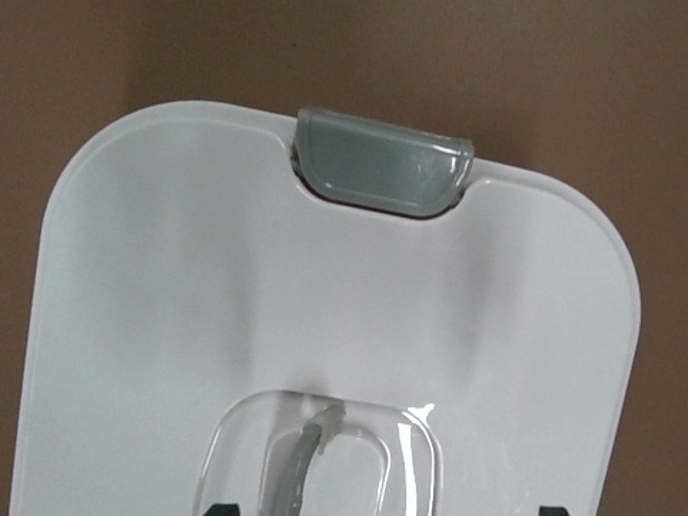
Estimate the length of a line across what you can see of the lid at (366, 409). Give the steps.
Real span: about 23.2 cm
Opposite edges: (27, 356), (609, 447)
Span in the image = sqrt((609 - 27)^2 + (447 - 356)^2) = 589 px
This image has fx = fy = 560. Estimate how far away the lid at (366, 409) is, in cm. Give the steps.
Depth = focal length * real span / span in the image = 560 * 23.2 / 589 = 22.1 cm
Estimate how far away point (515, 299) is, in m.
0.22
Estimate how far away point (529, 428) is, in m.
0.23
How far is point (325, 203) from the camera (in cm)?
20.4
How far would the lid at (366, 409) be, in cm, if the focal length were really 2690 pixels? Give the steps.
Depth = focal length * real span / span in the image = 2690 * 23.2 / 589 = 106.0 cm
